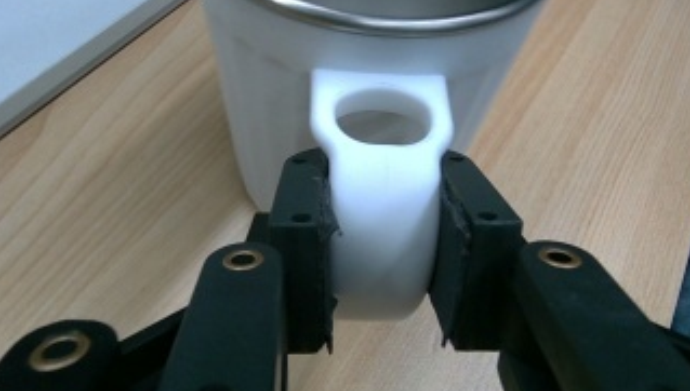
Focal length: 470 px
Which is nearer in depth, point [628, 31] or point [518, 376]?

point [518, 376]

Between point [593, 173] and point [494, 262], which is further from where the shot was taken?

point [593, 173]

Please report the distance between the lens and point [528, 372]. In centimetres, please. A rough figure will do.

7 cm

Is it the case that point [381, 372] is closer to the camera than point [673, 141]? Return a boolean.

true

